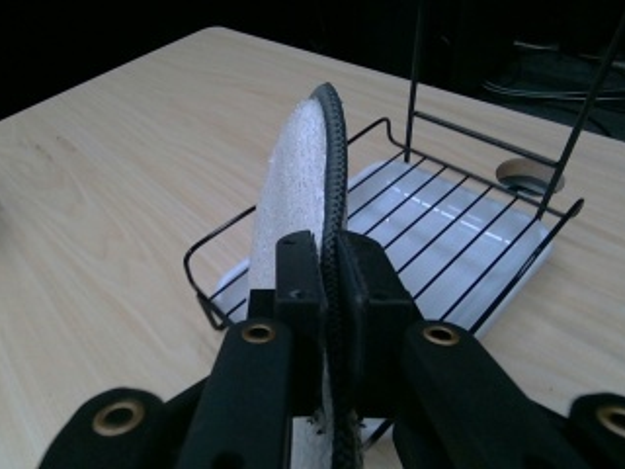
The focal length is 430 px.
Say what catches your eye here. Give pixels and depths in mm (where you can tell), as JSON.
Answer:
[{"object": "white tray", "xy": [495, 264], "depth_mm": 257}, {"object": "insole", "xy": [297, 186]}, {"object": "black wire rack", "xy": [463, 245]}]

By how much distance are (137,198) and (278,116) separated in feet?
0.551

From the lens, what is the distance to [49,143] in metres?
0.458

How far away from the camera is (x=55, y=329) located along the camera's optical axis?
28.1 centimetres

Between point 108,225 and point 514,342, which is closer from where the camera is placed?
point 514,342

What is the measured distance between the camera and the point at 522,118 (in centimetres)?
39.7

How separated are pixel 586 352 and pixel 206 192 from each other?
29.1 cm

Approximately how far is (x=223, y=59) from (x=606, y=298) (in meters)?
0.496

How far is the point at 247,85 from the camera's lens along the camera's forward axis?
50.1 cm

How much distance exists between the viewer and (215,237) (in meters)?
0.327

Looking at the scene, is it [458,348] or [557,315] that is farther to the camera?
[557,315]

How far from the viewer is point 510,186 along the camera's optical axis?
34.1cm

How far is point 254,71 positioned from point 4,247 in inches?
13.33

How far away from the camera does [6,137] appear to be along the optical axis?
47.9cm

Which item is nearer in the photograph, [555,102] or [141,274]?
[141,274]

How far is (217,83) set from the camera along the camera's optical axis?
51.1 cm

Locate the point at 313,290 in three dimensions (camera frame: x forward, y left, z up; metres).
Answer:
(0.079, 0.000, -0.010)

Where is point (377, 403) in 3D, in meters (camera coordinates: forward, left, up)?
(0.079, -0.012, -0.031)
